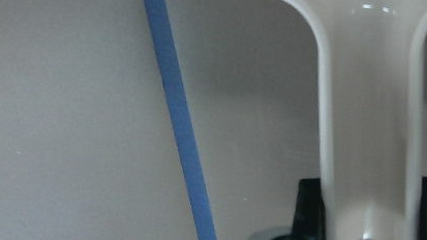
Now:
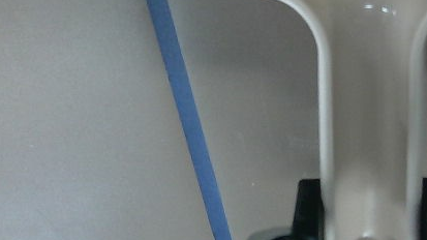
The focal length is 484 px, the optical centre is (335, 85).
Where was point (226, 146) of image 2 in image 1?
[219, 157]
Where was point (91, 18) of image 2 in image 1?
[87, 20]
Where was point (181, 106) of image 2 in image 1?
[174, 113]
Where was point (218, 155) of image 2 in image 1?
[210, 167]
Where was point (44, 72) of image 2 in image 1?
[37, 75]
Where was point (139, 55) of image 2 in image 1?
[133, 59]
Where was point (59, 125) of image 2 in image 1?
[48, 131]
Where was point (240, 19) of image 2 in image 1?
[238, 24]
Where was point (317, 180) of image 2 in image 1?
on the gripper
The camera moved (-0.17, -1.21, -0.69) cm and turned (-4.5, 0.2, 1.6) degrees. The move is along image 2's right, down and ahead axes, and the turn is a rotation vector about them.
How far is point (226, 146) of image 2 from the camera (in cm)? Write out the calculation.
Match in image 1: (219, 157)
Lens distortion: small
Corrected for the turn = (219, 157) rotated by (4.5, -0.2, -1.6) degrees = (220, 122)
Shift in y = 122 - 146 = -24 px
Pixels from centre = 122 - 85 = 37 px
Depth = (focal length * move down - pixels from centre * move ahead) / shift = (484 * (-1.21) - 37 * (-0.69)) / (-24) = (-585.64 - (-25.53)) / (-24) = -560.11 / (-24) = 23.3 cm
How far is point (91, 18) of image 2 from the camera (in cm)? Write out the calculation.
Match in image 1: (87, 20)
Lens distortion: small
Corrected for the turn = (87, 20) rotated by (4.5, -0.2, -1.6) degrees = (79, -12)
Shift in y = -12 - 18 = -30 px
Pixels from centre = -12 - 85 = -97 px
Depth = (focal length * move down - pixels from centre * move ahead) / shift = (484 * (-1.21) - (-97) * (-0.69)) / (-30) = (-585.64 - 66.93) / (-30) = -652.57 / (-30) = 21.8 cm
